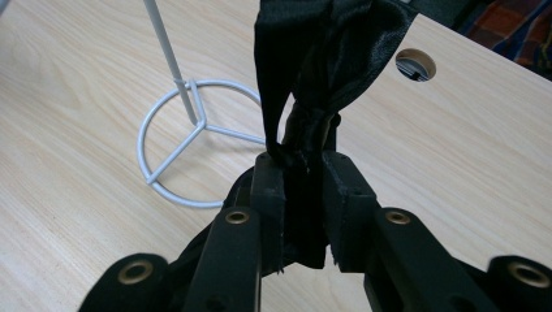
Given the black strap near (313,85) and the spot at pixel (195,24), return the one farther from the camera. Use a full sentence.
Out of the black strap near (313,85) and the spot at pixel (195,24), the one further from the camera is the spot at pixel (195,24).

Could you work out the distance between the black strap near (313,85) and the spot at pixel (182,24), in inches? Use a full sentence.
As the crow flies, the black strap near (313,85) to the spot at pixel (182,24) is 12.3 in.

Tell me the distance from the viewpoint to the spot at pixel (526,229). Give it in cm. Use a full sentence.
Measured from the camera, the spot at pixel (526,229) is 26.7 cm away.

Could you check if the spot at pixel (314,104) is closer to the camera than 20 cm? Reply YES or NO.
YES

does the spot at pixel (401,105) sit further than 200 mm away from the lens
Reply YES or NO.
YES

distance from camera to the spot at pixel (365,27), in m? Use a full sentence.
From the lens, the spot at pixel (365,27) is about 0.075 m away.

